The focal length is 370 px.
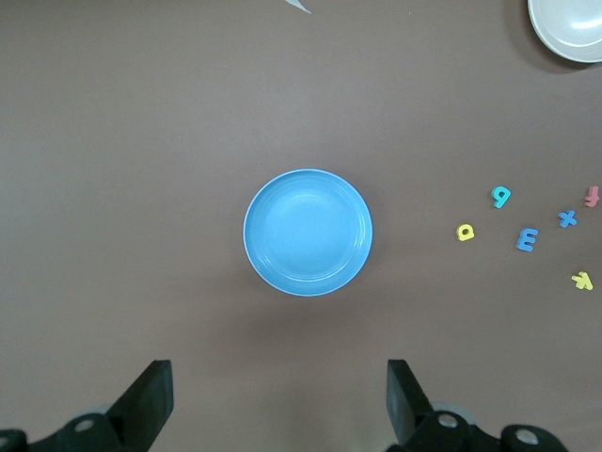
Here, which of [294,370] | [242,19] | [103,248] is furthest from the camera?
[294,370]

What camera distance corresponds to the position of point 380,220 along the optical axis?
0.582 metres

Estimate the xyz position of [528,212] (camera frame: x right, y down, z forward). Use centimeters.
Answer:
(36.5, -2.9, 58.8)

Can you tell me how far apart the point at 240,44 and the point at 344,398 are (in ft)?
1.949

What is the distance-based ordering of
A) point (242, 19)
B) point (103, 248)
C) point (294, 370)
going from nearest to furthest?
1. point (242, 19)
2. point (103, 248)
3. point (294, 370)

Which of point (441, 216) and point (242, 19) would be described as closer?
point (242, 19)

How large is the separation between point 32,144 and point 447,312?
2.319 ft

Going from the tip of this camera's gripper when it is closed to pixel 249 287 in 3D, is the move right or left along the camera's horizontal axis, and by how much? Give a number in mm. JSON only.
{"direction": "left", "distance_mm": 77}

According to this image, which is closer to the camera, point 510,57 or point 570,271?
point 510,57

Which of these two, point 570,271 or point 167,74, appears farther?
point 570,271

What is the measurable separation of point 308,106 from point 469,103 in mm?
250

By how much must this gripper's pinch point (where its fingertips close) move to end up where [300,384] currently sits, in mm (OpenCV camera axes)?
(5, 200, 453)

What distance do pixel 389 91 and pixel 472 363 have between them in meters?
0.473

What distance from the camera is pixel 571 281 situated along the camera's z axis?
1.991 ft

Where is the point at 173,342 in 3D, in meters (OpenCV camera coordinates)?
(-0.215, 0.185, 0.599)

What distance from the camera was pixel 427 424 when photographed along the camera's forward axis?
105 mm

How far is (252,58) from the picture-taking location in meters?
0.542

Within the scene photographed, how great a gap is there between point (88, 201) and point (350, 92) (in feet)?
1.436

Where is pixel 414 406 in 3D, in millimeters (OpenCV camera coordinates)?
(35, 56, 115)

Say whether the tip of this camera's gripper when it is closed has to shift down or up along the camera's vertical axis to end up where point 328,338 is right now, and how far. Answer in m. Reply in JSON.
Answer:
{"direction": "down", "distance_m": 0.118}

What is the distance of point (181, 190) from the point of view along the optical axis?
1.855ft

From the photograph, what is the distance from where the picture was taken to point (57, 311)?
0.586 meters

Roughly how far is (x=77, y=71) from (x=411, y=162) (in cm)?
52.2

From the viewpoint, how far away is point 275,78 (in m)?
0.547

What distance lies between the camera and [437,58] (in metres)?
0.551

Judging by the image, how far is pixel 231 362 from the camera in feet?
1.992

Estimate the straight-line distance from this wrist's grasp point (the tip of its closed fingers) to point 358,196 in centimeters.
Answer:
41.2
